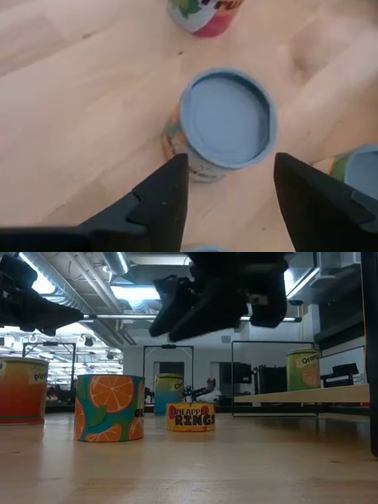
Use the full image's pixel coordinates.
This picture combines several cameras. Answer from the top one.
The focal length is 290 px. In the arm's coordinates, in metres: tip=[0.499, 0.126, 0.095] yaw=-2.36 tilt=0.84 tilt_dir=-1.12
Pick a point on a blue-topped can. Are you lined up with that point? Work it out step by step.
Blue-topped can: pixel (228, 122)
Going straight down, the gripper lands at: (173, 207)
Error right in the image ≈ 0.018 m
Error up in the image ≈ 0.042 m
Image right, in the arm's axes = (cos(yaw), sin(yaw)) = (cos(-2.36), sin(-2.36)) = (-0.710, -0.704)
Image up, in the arm's axes = (-sin(yaw), cos(yaw)) = (0.704, -0.710)
Move = error right · image right + error up · image up = 0.018 · (-0.710, -0.704) + 0.042 · (0.704, -0.710) = (0.017, -0.042) m
New position = tip + move = (0.499, 0.126) + (0.017, -0.042) = (0.516, 0.084) m
Distance to move = √(0.017² + (-0.042)²) = 0.045 m
Lined up (within 0.02 m)? 0.045 ≥ 0.02, so no
